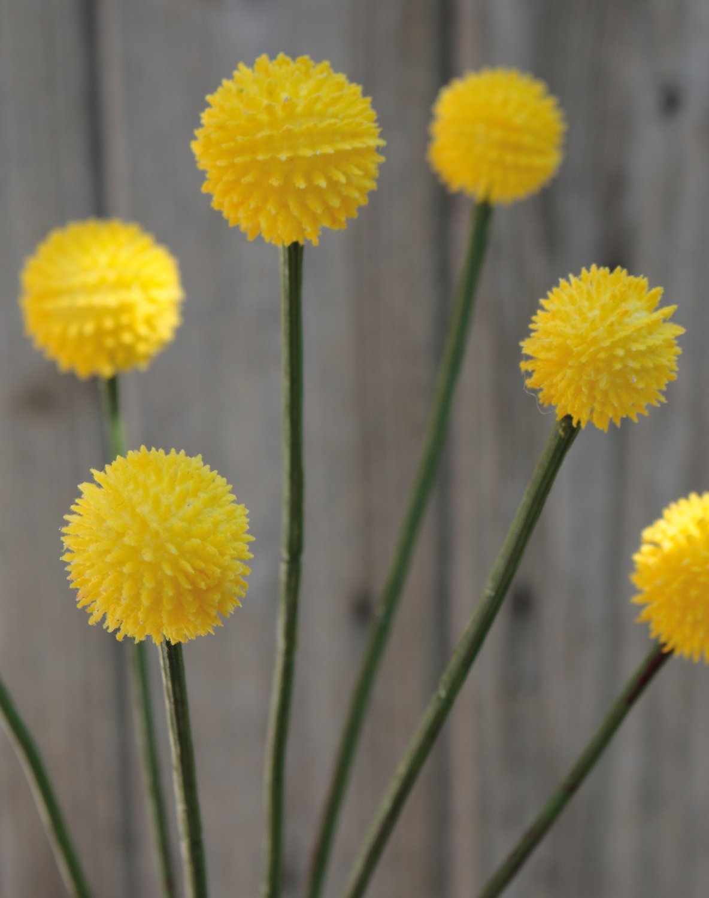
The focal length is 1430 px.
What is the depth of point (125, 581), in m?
0.223
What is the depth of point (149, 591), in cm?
22.2
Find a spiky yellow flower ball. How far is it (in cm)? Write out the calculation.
Location: (157, 547)
Edge pixels: (130, 452), (184, 640)
Span in pixels = sqrt((184 - 130)^2 + (640 - 452)^2) = 196 px
Actual span: about 3.1 cm
Distance from the camera = focal length * actual span / span in pixels = 1430 * 3.1 / 196 = 22.6 cm
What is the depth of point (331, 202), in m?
0.245
